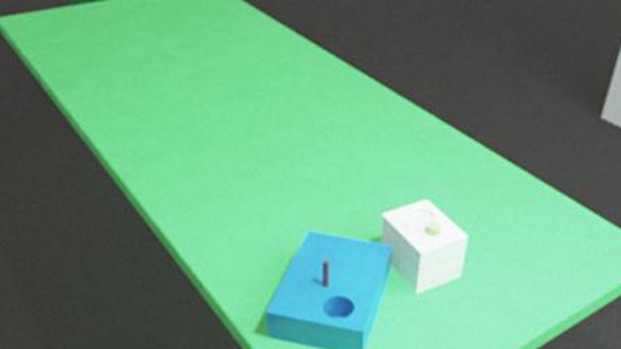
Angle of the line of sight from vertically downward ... 57°
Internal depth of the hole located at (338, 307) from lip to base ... 38 mm
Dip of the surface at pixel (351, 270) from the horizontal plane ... 0°
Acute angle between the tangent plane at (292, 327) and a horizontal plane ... 90°
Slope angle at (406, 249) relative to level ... 89°
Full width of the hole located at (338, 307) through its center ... 41 mm
